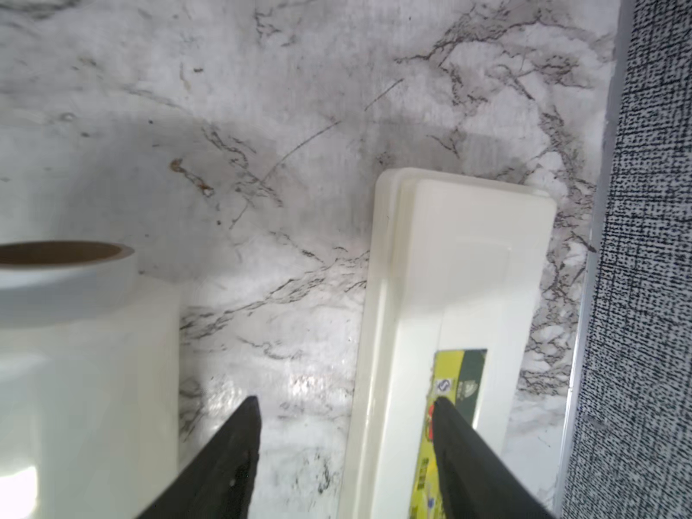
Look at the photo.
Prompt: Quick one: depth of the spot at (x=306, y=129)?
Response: That's 13.0 cm.

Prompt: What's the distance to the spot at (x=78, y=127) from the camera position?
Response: The camera is 10.8 cm from the spot at (x=78, y=127).

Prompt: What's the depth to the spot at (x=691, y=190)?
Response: I'd say 19.4 cm.

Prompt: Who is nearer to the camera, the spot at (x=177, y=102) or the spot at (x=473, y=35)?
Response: the spot at (x=177, y=102)

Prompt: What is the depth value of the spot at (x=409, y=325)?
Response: I'd estimate 12.7 cm.

